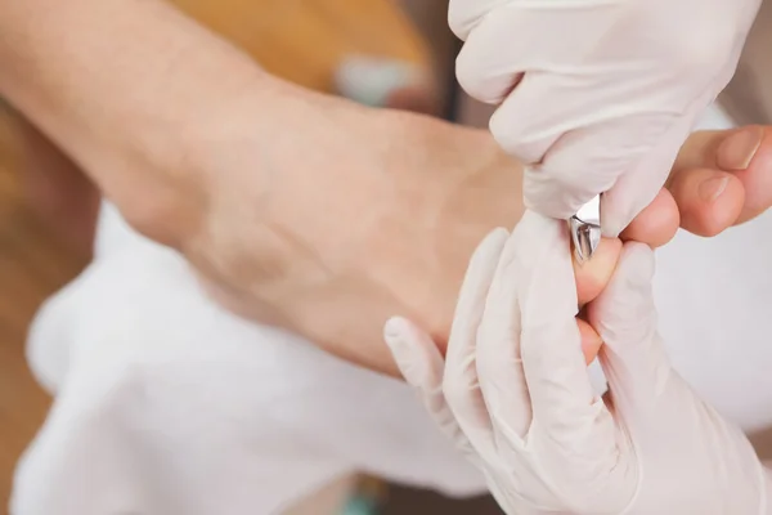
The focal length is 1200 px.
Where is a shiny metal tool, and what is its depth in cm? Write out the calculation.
Pixel: (586, 229)
Edge pixels: (580, 262), (595, 197)
Apparent span = √((595 - 580)² + (262 - 197)²) = 67 px
Real span ≈ 2.3 cm
Depth = focal length · real span / apparent span = 1200 · 2.3 / 67 = 41.2 cm
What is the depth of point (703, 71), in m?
0.361
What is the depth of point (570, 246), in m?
0.428
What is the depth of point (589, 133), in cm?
38.1
